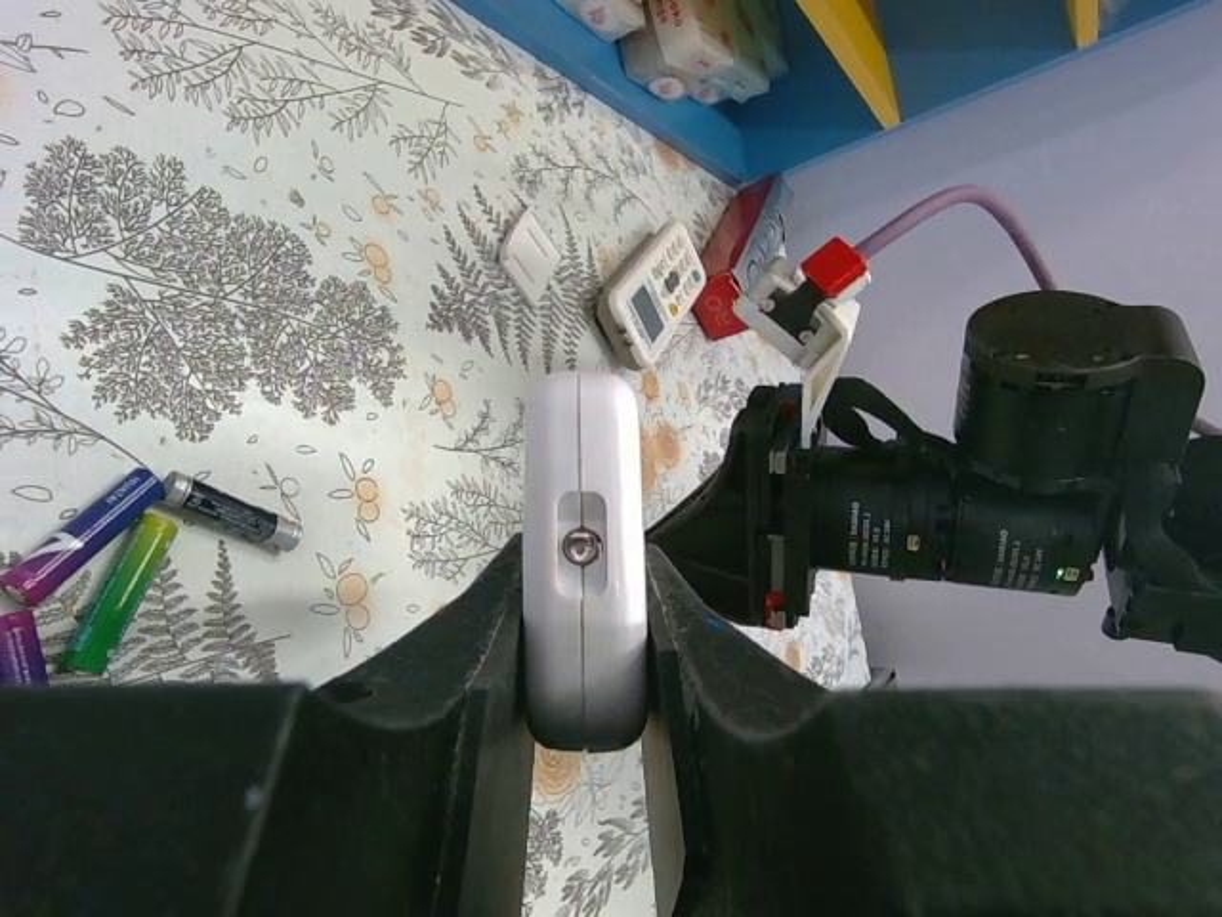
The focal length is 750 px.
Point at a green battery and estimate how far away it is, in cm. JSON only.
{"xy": [90, 648], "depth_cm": 18.3}
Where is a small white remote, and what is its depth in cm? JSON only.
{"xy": [655, 287], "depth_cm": 44.8}
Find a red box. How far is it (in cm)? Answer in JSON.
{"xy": [749, 237], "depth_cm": 54.5}
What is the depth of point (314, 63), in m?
0.289
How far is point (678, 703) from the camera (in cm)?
8.0
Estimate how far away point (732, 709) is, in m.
0.067
